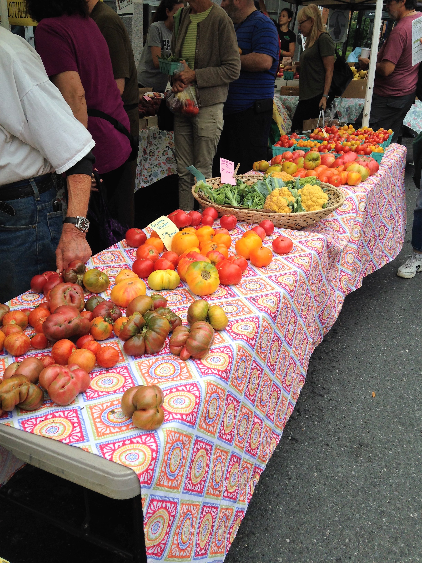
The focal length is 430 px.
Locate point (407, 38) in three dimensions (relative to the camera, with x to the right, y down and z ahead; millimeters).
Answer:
(2276, -2809, 5012)

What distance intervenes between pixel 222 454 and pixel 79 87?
6.03 feet

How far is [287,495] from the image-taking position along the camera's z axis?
1933mm

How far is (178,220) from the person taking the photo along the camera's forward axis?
2162mm

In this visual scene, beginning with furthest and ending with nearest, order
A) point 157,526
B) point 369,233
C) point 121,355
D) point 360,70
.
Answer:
1. point 360,70
2. point 369,233
3. point 121,355
4. point 157,526

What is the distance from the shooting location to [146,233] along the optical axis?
7.17 ft

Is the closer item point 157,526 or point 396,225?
point 157,526

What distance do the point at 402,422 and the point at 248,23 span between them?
356cm

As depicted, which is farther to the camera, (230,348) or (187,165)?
(187,165)

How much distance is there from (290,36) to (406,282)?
795 cm

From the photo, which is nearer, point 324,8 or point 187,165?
point 187,165

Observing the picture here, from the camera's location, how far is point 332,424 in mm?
2346

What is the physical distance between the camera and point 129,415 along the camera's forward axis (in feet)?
3.40

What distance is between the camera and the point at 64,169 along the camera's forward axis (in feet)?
5.48

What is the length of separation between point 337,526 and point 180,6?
17.7ft

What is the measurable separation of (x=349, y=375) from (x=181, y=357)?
5.92ft

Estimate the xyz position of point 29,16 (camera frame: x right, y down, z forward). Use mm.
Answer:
(-1074, -1567, 2561)

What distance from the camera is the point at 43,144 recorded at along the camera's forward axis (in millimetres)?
1593

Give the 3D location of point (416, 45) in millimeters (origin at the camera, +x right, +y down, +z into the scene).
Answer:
(2382, -2729, 5008)

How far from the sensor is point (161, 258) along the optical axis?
1771mm

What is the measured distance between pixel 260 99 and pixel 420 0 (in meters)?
8.84

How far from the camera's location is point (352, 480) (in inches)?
79.6

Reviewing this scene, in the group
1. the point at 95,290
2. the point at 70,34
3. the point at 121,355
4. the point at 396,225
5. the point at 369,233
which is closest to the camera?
the point at 121,355
